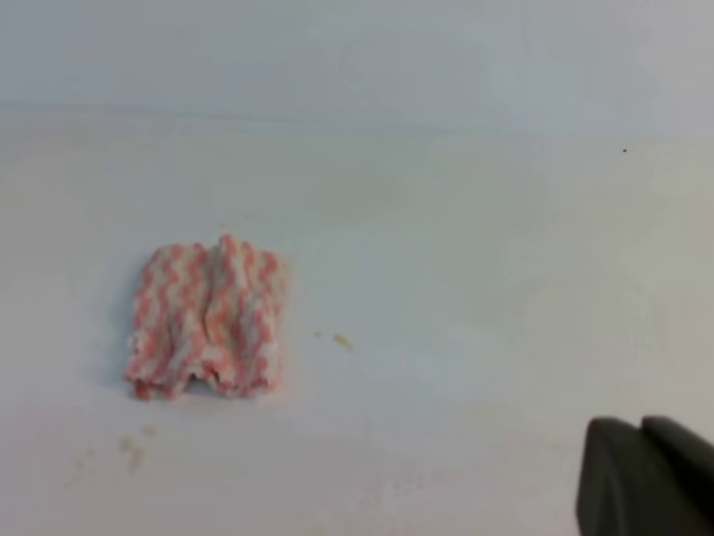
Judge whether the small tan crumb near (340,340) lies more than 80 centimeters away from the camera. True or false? False.
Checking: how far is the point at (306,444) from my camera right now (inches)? Approx. 12.1 inches.
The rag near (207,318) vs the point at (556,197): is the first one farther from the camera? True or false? False.
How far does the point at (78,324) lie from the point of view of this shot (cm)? Approx. 35.2 centimeters.
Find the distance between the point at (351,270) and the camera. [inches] Approx. 16.4 inches.
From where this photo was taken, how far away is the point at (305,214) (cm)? Approx. 45.9 centimeters.
